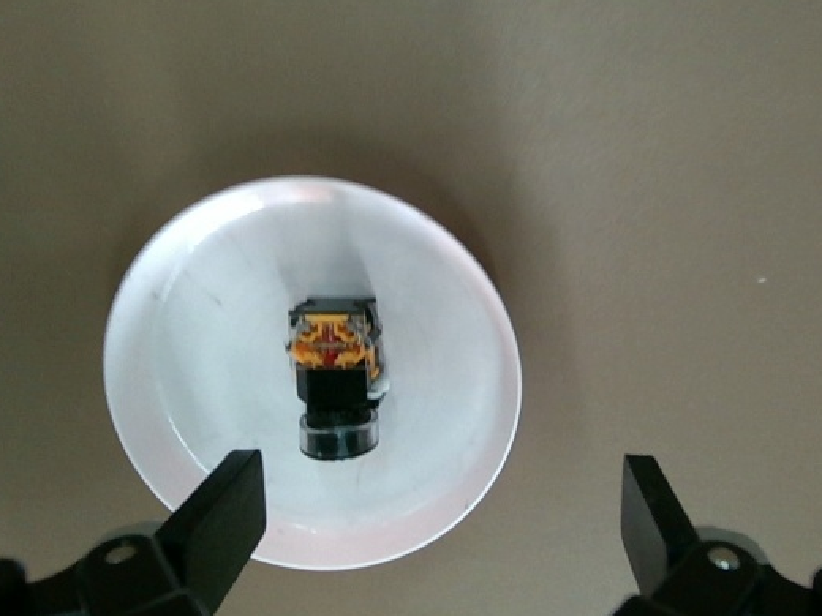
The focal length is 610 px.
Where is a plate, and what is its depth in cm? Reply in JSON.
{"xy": [198, 375], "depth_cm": 28.3}
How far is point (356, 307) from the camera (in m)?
0.27
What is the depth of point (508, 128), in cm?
26.6
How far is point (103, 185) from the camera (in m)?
0.27
